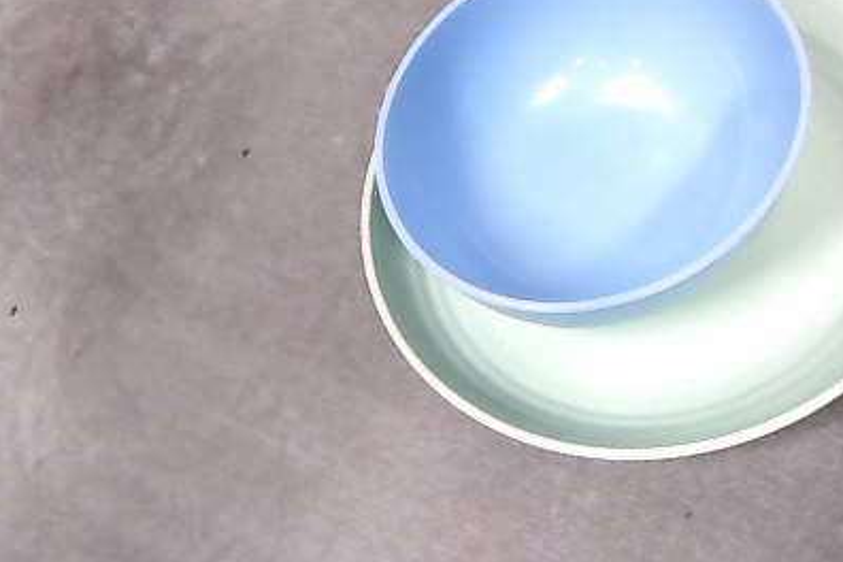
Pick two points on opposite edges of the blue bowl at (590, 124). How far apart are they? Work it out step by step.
Actual size ≈ 13.9 cm
Edge pixels: (391, 224), (793, 23)
Apparent size = √((793 − 391)² + (224 − 23)²) = 449 px
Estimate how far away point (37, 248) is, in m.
0.425
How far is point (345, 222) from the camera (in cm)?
38.6
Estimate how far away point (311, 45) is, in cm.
42.2
